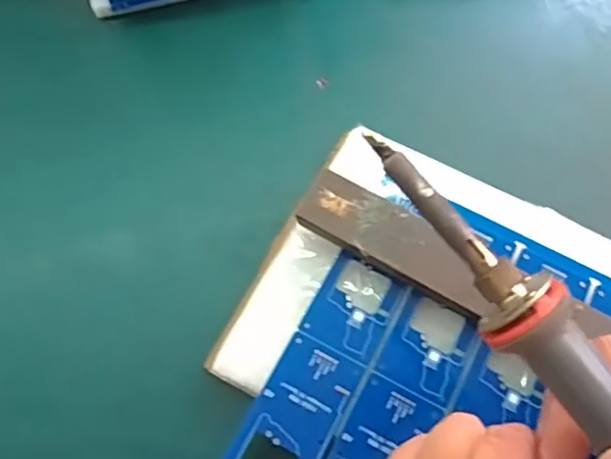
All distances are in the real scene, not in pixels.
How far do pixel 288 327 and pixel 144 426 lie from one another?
85 mm

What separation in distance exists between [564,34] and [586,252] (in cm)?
15.5

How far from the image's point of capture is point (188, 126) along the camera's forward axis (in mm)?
350

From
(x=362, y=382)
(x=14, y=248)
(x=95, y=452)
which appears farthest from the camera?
(x=14, y=248)

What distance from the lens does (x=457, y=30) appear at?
0.353 metres

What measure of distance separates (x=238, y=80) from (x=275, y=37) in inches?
1.48

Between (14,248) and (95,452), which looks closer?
(95,452)

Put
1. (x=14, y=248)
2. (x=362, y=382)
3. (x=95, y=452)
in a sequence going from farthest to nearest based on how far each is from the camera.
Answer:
(x=14, y=248)
(x=95, y=452)
(x=362, y=382)

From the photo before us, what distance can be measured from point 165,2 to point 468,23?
198mm

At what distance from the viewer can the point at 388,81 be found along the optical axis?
0.344m

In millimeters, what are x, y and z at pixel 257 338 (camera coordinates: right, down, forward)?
(-21, 53, 291)

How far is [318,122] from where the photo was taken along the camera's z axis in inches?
13.42

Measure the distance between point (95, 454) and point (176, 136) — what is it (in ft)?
0.568

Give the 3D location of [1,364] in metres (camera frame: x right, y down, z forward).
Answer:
(-0.151, 0.067, 0.319)

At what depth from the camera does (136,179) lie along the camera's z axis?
34.1cm

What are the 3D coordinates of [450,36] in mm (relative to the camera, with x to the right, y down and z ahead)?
(96, -127, 352)

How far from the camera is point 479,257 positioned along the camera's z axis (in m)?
0.162

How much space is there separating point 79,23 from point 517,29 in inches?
11.33

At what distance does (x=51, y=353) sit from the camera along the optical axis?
12.51 inches

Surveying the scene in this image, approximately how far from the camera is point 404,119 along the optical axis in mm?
339

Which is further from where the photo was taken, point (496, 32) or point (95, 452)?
point (496, 32)

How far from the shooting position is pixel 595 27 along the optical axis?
34.2cm

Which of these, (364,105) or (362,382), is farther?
(364,105)
